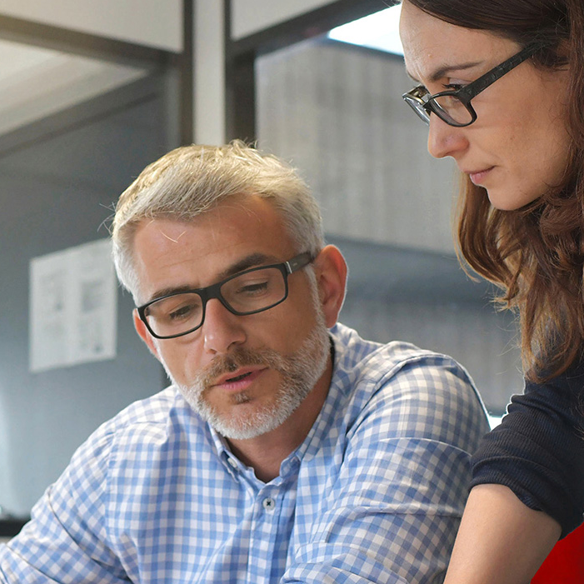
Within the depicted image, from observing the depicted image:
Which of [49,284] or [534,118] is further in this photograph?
[49,284]

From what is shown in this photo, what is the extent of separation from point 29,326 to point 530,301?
2738mm

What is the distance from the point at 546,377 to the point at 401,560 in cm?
26

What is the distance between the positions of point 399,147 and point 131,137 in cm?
93

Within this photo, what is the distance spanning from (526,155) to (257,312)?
0.54 metres

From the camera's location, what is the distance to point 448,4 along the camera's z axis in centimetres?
119

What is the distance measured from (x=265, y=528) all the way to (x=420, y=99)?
61cm

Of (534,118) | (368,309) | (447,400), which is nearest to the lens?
(534,118)

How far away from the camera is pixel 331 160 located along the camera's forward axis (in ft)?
12.8

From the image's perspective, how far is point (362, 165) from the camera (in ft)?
12.7

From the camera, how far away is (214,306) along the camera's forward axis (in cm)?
163

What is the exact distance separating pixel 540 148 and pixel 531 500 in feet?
1.14

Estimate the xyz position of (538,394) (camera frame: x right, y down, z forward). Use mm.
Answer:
(264, 109, 1298)

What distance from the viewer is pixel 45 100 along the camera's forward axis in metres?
3.98

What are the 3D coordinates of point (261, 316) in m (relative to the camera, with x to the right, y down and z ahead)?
(-0.04, 0.03, 1.65)

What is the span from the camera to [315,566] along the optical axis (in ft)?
4.37

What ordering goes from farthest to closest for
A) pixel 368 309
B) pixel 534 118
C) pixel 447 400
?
pixel 368 309 > pixel 447 400 > pixel 534 118

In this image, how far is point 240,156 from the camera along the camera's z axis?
1760 millimetres

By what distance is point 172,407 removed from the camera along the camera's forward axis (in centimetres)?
177

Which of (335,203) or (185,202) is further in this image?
(335,203)

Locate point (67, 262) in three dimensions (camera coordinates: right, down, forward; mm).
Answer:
(-710, -92, 3913)

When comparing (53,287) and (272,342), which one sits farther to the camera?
(53,287)

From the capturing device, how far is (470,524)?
121 cm
